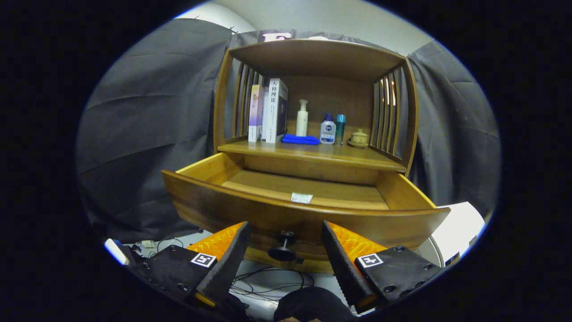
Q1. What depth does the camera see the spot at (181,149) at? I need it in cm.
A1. 70.6 cm

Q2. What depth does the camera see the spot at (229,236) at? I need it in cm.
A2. 10.6 cm

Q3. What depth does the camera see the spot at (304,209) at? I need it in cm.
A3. 14.6 cm

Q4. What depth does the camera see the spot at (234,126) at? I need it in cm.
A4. 45.5 cm

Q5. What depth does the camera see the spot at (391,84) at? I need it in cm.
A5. 33.3 cm

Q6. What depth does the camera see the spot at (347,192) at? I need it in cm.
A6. 38.9 cm

